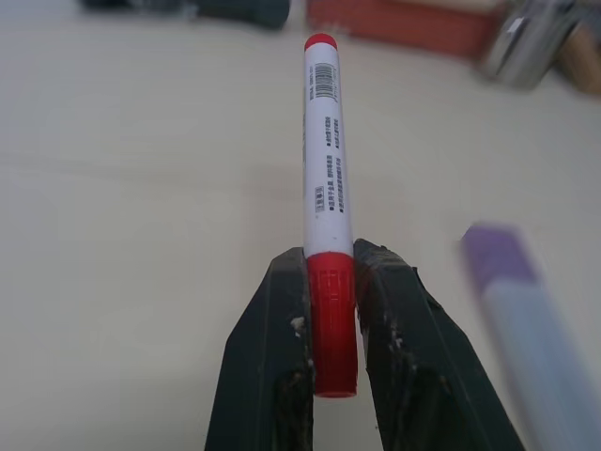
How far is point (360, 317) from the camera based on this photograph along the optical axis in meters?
0.09

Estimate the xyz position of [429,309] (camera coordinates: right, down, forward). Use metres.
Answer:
(0.024, 0.015, 0.069)

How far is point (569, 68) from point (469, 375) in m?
0.50

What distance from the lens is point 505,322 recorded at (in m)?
0.16

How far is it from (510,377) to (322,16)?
38.0 centimetres

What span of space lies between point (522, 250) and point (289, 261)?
0.506 feet

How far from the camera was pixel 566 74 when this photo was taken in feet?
1.42

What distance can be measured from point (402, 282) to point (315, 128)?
0.07 meters

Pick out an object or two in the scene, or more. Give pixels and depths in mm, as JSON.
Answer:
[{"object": "red marker", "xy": [325, 159], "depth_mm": 114}]

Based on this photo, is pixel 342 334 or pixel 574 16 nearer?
pixel 342 334

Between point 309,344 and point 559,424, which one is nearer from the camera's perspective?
point 309,344

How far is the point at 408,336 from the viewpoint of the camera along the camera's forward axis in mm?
63

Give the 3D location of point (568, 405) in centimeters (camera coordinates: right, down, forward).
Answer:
(10.1, 6.7, 13.8)

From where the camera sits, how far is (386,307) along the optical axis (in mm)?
69

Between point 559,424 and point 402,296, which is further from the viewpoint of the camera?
point 559,424

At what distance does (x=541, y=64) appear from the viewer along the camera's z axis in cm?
36.3

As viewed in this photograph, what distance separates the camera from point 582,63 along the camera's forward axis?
41.3 centimetres

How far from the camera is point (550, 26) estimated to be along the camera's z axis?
1.120 feet
